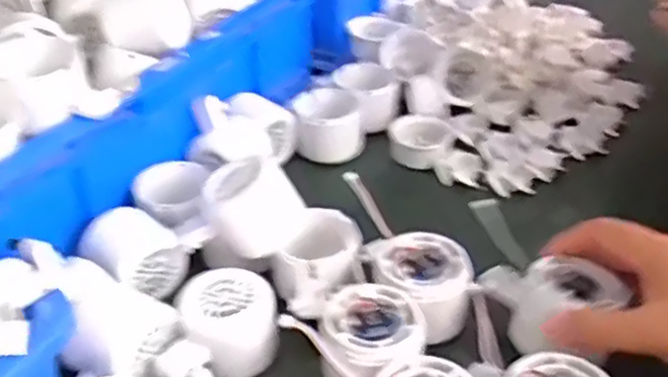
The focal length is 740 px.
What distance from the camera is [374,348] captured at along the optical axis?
0.41 metres

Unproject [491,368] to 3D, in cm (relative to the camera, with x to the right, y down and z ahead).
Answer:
(9.0, 10.2, 42.1)

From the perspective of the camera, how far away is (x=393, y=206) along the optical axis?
1.962 feet

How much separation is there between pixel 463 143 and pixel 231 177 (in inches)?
10.27

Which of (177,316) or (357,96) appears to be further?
(357,96)

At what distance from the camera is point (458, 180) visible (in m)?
0.62

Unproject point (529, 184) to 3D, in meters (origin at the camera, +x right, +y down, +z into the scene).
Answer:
(0.161, -0.003, 0.612)

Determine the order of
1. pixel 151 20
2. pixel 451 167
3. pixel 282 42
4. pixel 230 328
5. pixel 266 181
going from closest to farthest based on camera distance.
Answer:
1. pixel 230 328
2. pixel 266 181
3. pixel 151 20
4. pixel 451 167
5. pixel 282 42

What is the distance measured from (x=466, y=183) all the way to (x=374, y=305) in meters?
0.21

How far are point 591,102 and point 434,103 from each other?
15.4 centimetres

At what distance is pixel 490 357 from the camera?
0.42m

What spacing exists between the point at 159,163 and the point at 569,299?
1.046 ft

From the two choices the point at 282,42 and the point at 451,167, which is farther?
the point at 282,42

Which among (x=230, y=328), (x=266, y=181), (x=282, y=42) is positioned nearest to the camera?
(x=230, y=328)

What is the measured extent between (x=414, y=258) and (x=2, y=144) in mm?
272

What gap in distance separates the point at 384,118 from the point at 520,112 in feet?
0.46

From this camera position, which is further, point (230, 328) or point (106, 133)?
point (106, 133)

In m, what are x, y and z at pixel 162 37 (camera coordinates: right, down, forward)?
(-0.129, -0.113, 0.549)

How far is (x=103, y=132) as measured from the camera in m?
0.49

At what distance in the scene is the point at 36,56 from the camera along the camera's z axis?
48.4 centimetres

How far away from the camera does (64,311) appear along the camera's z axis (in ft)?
1.31

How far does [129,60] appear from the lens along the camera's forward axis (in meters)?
0.55

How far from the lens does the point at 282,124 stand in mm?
630
